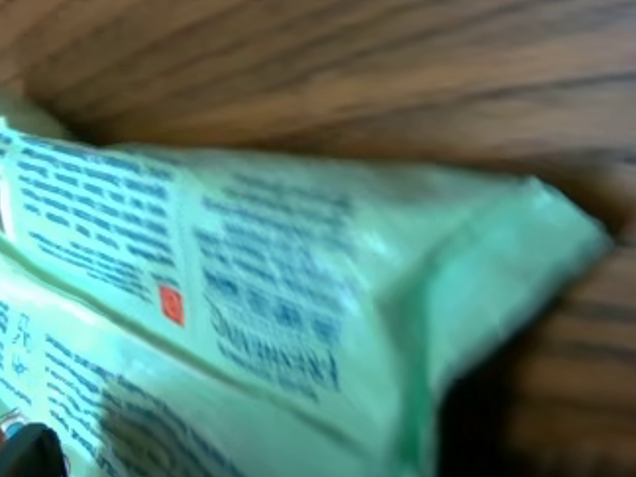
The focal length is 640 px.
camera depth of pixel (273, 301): 7.8 centimeters.
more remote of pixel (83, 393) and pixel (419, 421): Pixel (83, 393).
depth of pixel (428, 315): 7.4 centimeters.
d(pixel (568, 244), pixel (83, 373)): 7.5 centimeters.
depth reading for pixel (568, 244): 7.6 centimeters.
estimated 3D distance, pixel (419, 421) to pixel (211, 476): 3.1 centimeters.
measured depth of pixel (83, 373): 10.2 centimeters.
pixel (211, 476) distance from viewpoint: 8.8 centimeters.
